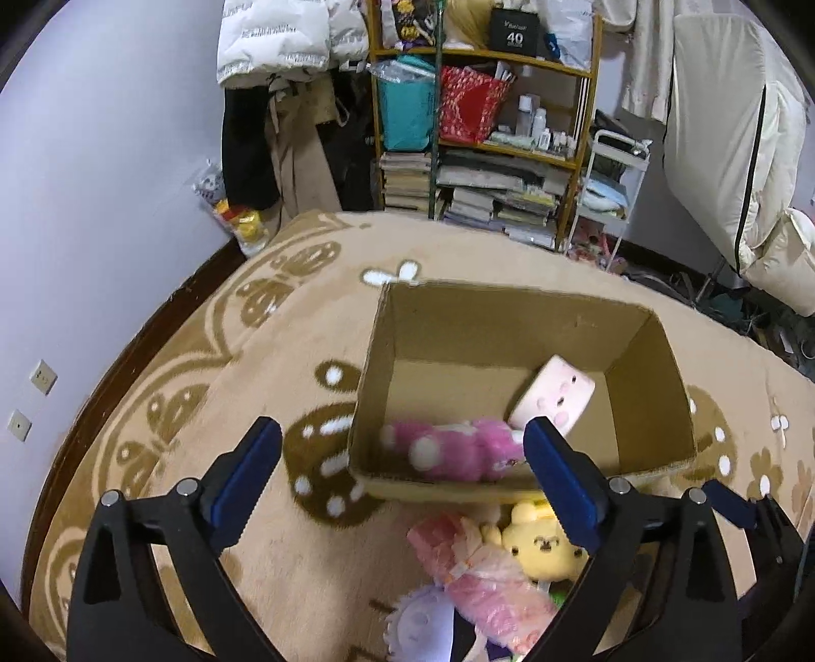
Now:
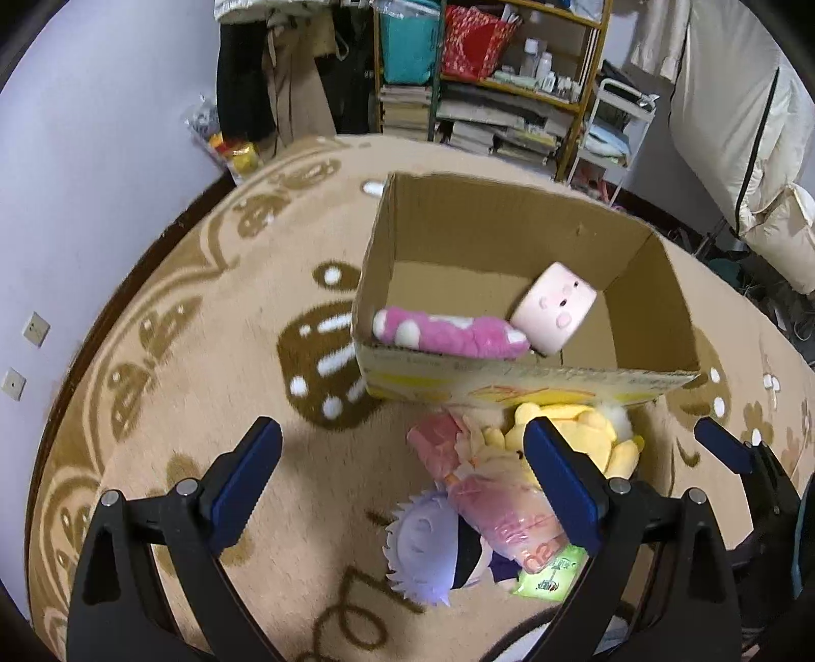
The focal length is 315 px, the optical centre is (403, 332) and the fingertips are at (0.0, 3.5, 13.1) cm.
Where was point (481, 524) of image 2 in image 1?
[474, 617]
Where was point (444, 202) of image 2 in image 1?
[441, 306]
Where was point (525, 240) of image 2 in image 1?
[523, 334]
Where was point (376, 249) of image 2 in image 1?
[373, 362]
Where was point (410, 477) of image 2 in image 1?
[409, 574]
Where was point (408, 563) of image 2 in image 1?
[406, 649]
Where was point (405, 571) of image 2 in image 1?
[403, 654]
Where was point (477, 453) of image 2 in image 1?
[472, 554]
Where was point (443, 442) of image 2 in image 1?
[441, 543]
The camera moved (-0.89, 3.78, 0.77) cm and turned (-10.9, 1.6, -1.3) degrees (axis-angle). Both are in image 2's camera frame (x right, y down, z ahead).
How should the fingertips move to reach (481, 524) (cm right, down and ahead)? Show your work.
In image 1: (474, 617)
Lens distortion: too large to triangulate
Depth by eye ≈ 15.6 cm
Right of the camera ≈ 4.6 cm
Down from the camera ≈ 11.3 cm
Offset = (right, down, depth) - fingertips = (4.6, 11.3, 15.6) - (0.0, 3.5, 13.1) = (4.6, 7.8, 2.5) cm
Would the fingertips close on that exact spot? no
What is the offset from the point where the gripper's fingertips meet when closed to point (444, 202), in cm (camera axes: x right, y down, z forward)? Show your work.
In image 1: (441, 306)
Lens distortion: too large to triangulate
Depth by eye ≈ 23.4 cm
Right of the camera ≈ 3.3 cm
Down from the camera ≈ -10.3 cm
Offset = (right, down, depth) - fingertips = (3.3, -10.3, 23.4) - (0.0, 3.5, 13.1) = (3.3, -13.8, 10.3) cm
Would the fingertips close on that exact spot? no
